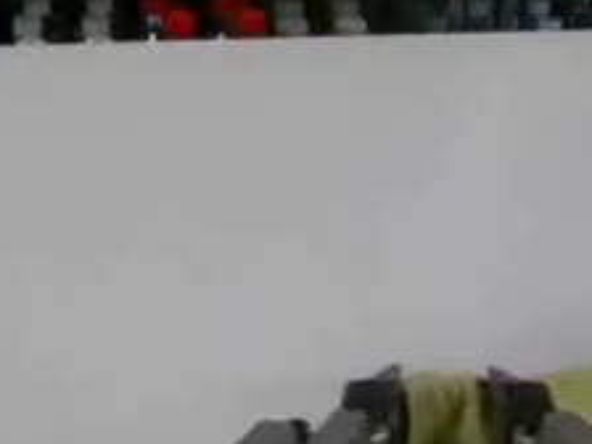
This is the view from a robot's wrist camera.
How far is the surface at (91,276) from me, looking through this camera (metres)? Tell me briefly.
Answer:
Close to 0.273 m.
Does the surface at (426,363) lie farther from the camera than the surface at (395,11)? True or false?
Answer:
False.
How far does the camera sit from the surface at (289,344) (metres)? Tell me briefly.
Answer:
Looks like 0.250 m.
